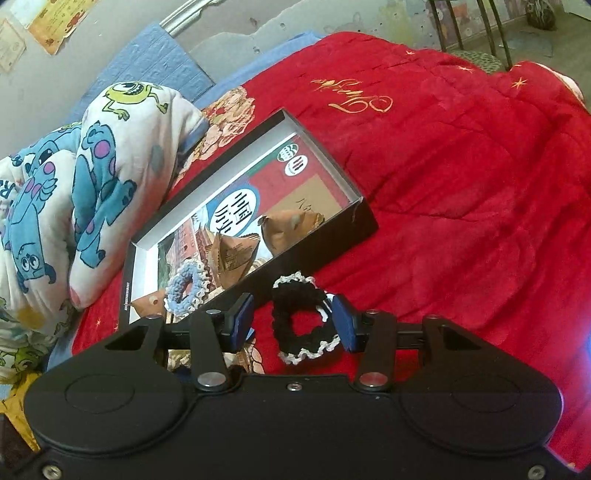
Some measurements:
The camera sees the surface at (225, 106) at a depth of 22.9 inches.
The direct distance between the surface at (109, 236) and the surface at (351, 120) works out to 16.6 inches.
Seen from the camera, the surface at (426, 14) lies at a depth of 34.6 inches.
Measured in 3D, the distance from the surface at (381, 233) to the surface at (323, 335) is 3.7 inches.
